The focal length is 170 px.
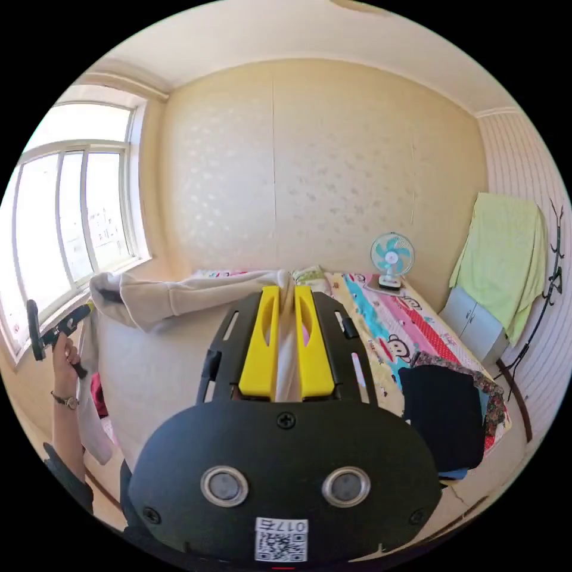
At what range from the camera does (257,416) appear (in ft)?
0.151

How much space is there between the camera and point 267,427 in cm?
4.3

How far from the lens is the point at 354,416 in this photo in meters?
0.044

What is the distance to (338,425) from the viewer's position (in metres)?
0.042

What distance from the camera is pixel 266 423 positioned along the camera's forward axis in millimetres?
44

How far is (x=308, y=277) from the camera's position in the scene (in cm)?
128.3

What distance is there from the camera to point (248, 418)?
0.148ft
